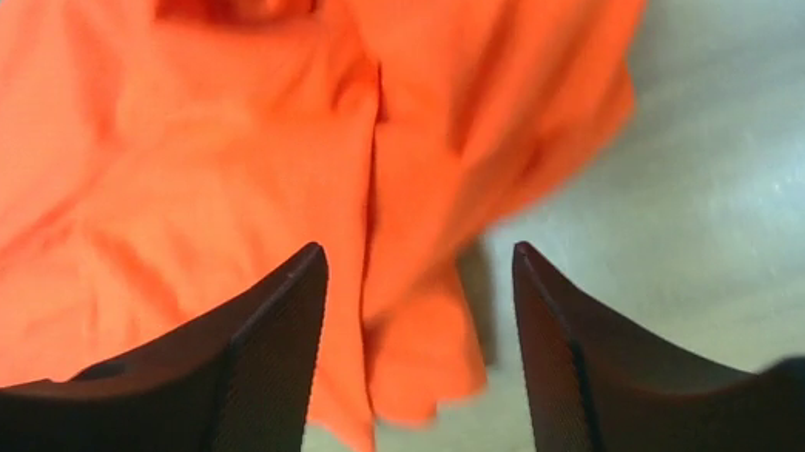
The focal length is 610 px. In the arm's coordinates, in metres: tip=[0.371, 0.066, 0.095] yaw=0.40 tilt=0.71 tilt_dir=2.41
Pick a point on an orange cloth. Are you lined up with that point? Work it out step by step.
Orange cloth: at (341, 30)
Where the gripper would land if lowered vertically: (470, 205)
Gap right in the image ≈ -0.050 m
Gap up in the image ≈ 0.055 m
Image right, in the arm's axes = (cos(yaw), sin(yaw)) = (cos(0.40), sin(0.40)) = (0.921, 0.389)
Image up, in the arm's axes = (-sin(yaw), cos(yaw)) = (-0.389, 0.921)
Move = gap right × image right + gap up × image up = -0.050 × (0.921, 0.389) + 0.055 × (-0.389, 0.921) = (-0.067, 0.031) m
Goal = tip + move = (0.371, 0.066) + (-0.067, 0.031) = (0.304, 0.097) m
Distance to move = √((-0.067)² + 0.031²) = 0.074 m
Lined up (within 0.02 m)? 0.074 ≥ 0.02, so no
